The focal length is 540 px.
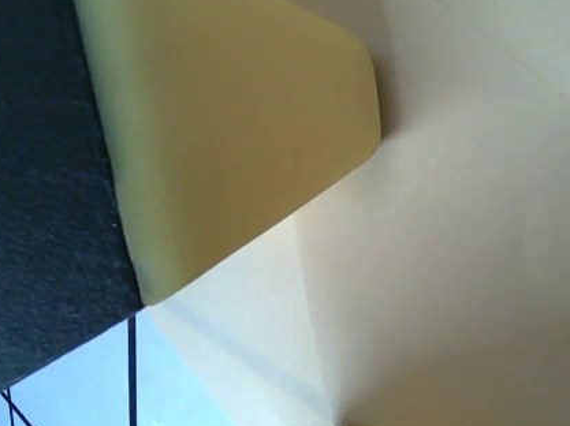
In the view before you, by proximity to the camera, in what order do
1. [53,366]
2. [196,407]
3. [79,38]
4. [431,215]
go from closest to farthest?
[79,38]
[431,215]
[196,407]
[53,366]

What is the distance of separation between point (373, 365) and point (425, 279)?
1.9cm

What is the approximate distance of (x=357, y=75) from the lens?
0.071 meters

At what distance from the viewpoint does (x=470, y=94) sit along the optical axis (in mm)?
67

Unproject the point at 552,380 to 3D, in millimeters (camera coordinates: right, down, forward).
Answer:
(34, 21, 64)

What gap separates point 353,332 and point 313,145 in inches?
1.42

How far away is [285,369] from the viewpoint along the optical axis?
0.100 meters

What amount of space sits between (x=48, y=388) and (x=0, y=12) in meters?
0.178

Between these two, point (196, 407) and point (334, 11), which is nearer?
point (334, 11)

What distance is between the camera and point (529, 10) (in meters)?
0.060

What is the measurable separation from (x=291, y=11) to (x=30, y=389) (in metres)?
0.200

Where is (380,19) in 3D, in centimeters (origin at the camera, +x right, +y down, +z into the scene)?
(1.3, -2.6, 7.5)

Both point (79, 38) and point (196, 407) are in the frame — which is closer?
point (79, 38)

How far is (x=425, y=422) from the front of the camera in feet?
0.258

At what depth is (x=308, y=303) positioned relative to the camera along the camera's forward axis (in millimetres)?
93

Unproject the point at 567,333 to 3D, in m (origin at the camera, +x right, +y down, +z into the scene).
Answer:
(0.034, 0.015, 0.062)

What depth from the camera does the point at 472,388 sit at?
7.2 centimetres

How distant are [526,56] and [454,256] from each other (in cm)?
2.6

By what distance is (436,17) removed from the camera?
0.069m

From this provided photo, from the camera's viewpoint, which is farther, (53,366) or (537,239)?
(53,366)

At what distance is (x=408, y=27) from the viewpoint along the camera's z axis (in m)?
0.072

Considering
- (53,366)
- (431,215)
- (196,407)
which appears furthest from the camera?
(53,366)
